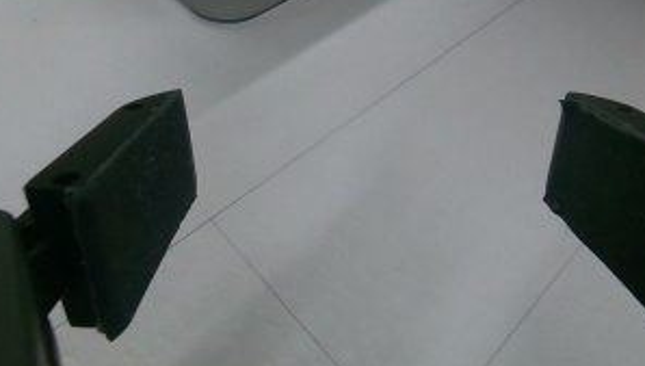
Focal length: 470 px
[INFO] distance between the surface at <522, 213> and the surface at <267, 131>: 10 centimetres
[INFO] depth at the surface at <382, 245>: 16 centimetres
[INFO] camera-nearest of the surface at <330, 328> and the surface at <267, 131>: the surface at <330, 328>
[INFO] farther one between the surface at <527, 27> and the surface at <228, 221>: the surface at <527, 27>
[INFO] the surface at <330, 328> → the surface at <527, 27> length: 17 centimetres
[INFO] the surface at <522, 213> depth (from camera): 17 centimetres
